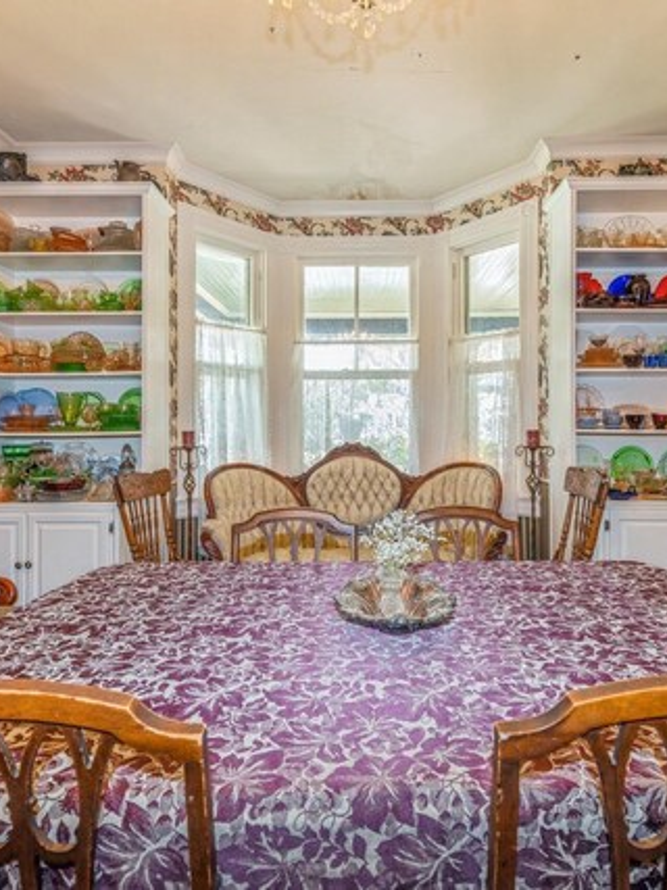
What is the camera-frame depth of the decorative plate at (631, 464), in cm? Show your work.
Opposite edges: (609, 462), (653, 462)
Physical span across the line of sight: about 26.1 cm
Span in pixels = 653 - 609 = 44 px
Focal length: about 590 px
Depth = focal length * physical span / span in pixels = 590 * 26.1 / 44 = 350.0 cm
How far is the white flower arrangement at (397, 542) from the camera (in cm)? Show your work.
Opposite edges: (366, 537), (436, 537)
Physical span across the line of sight: about 16.0 cm
Span in pixels = 436 - 366 = 70 px
Depth = focal length * physical span / span in pixels = 590 * 16.0 / 70 = 134.9 cm
